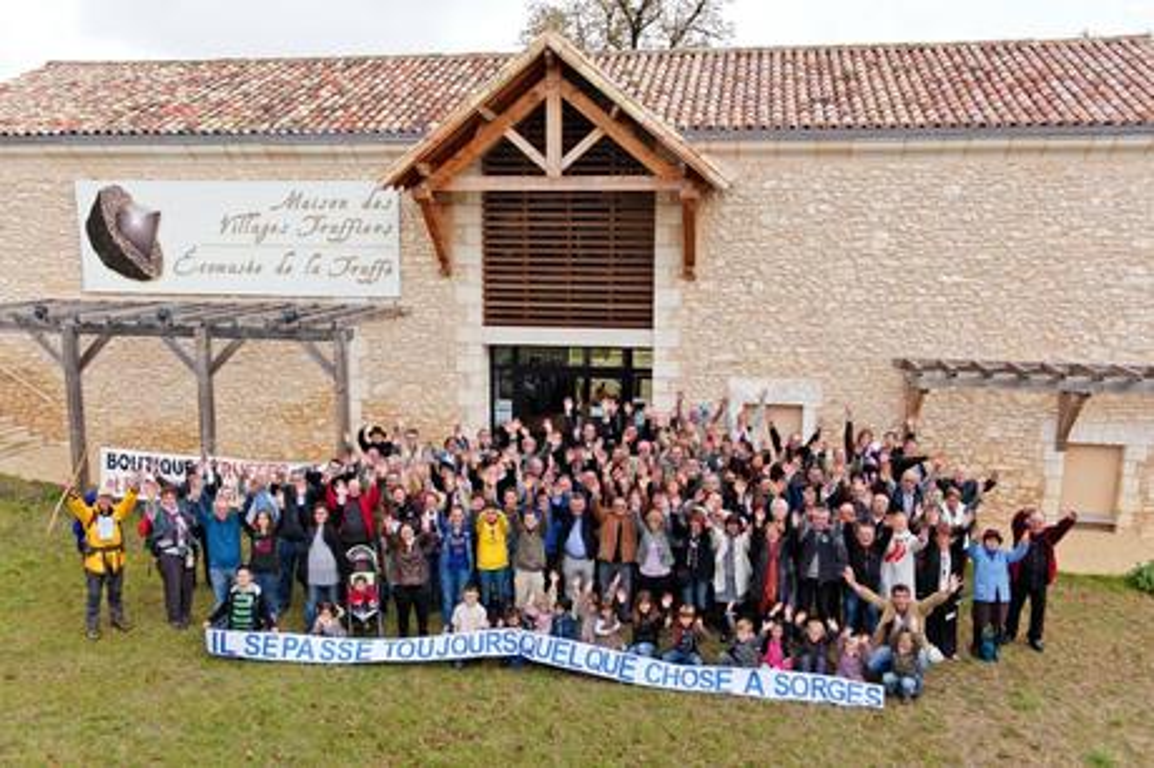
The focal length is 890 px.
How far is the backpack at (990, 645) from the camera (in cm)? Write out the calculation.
Opposite edges: (989, 624), (989, 662)
Actual size: about 35.3 cm
Size in pixels = 662 - 624 = 38 px
Distance = focal length * actual size / size in pixels = 890 * 35.3 / 38 = 826.8 cm
